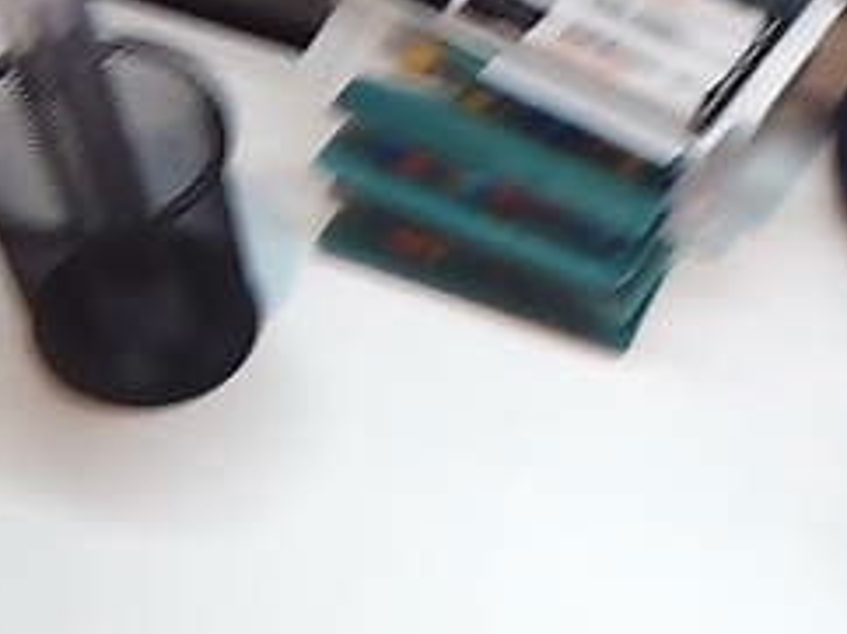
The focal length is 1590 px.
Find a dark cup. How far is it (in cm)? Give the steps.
Position in the image: (138, 292)
Edge pixels: (2, 246), (229, 206)
Apparent span = √((229 − 2)² + (246 − 206)²) = 230 px
Physical span ≈ 7.1 cm
Depth = focal length × physical span / apparent span = 1590 × 7.1 / 230 = 49.1 cm
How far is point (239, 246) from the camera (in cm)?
56.0
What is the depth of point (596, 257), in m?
0.59
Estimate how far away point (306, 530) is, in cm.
54.9
